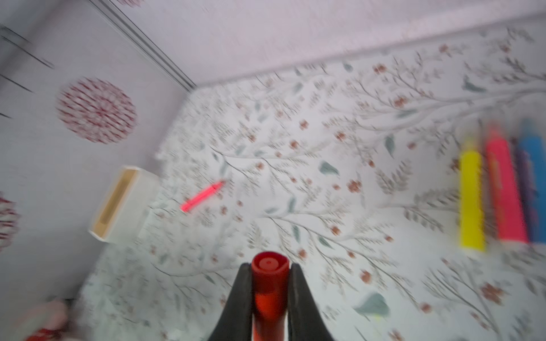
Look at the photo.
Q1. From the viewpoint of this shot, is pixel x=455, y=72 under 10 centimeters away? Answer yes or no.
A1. no

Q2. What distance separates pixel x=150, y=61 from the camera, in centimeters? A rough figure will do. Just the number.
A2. 64

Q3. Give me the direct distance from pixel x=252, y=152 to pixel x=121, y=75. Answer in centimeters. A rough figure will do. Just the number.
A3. 52

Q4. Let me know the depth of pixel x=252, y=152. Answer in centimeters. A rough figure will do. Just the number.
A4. 39

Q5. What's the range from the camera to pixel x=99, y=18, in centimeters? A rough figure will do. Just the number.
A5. 53

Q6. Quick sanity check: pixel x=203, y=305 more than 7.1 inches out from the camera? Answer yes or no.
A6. yes

